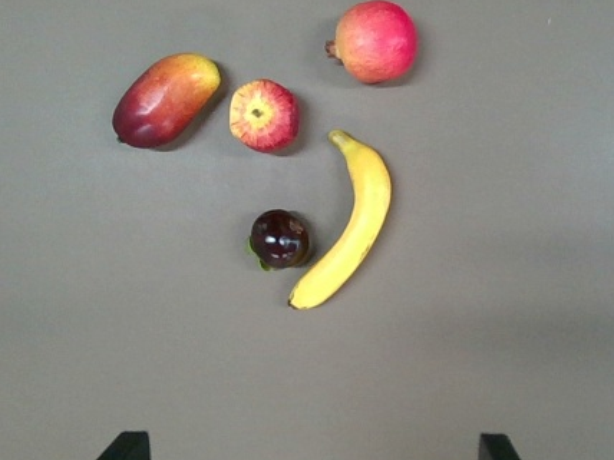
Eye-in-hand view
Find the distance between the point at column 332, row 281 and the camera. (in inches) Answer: 22.4
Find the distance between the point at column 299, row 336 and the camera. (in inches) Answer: 24.1
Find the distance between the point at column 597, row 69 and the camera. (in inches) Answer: 21.5
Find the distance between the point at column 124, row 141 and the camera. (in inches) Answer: 23.0
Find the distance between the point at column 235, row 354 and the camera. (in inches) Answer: 24.6
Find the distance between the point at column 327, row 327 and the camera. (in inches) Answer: 23.9
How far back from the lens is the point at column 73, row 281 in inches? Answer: 25.4
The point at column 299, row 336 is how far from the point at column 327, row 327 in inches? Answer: 1.3
